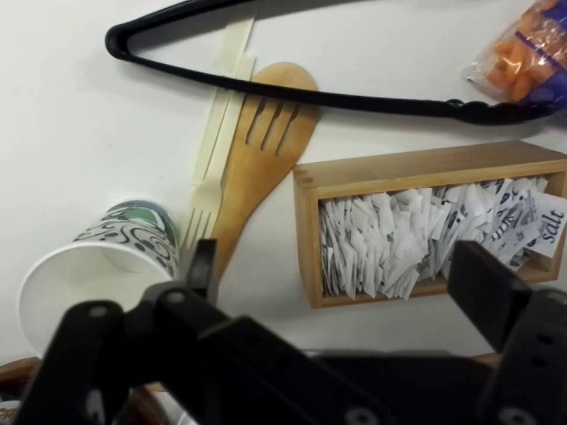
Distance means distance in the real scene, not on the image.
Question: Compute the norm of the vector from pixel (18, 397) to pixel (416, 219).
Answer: roughly 30.6cm

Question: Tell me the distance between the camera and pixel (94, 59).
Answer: roughly 28.8cm

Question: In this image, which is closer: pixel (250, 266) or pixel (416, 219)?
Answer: pixel (416, 219)

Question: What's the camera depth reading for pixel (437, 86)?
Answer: roughly 32.2cm

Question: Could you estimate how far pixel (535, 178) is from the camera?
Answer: roughly 30.0cm

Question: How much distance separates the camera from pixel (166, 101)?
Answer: roughly 30.2cm

